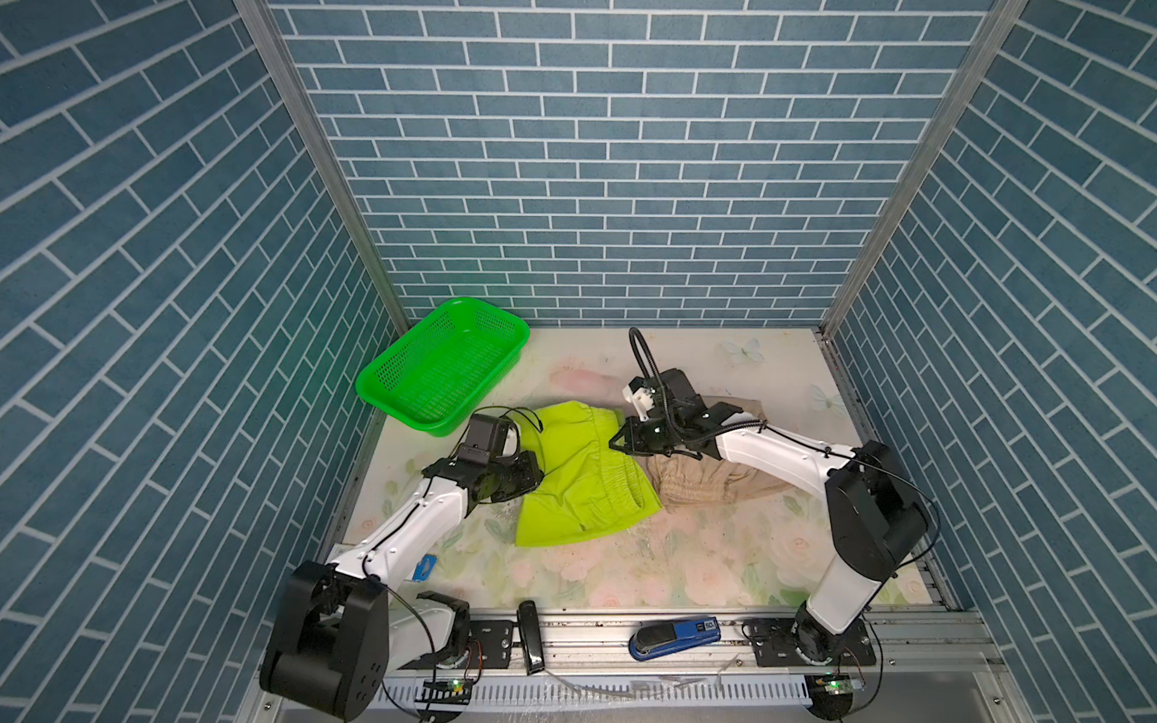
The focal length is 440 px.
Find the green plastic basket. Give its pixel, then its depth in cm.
(438, 367), 115.8 cm
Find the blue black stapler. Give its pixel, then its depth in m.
(655, 638), 0.712 m
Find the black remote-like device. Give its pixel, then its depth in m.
(528, 623), 0.750 m
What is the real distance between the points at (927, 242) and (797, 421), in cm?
46.1
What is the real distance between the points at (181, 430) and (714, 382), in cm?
101.2
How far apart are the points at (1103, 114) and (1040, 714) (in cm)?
87.2
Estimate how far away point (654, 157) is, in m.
0.919
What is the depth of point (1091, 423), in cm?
60.6
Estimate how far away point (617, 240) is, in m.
1.062
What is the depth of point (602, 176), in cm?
94.7
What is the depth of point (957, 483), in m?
0.825
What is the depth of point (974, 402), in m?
0.788
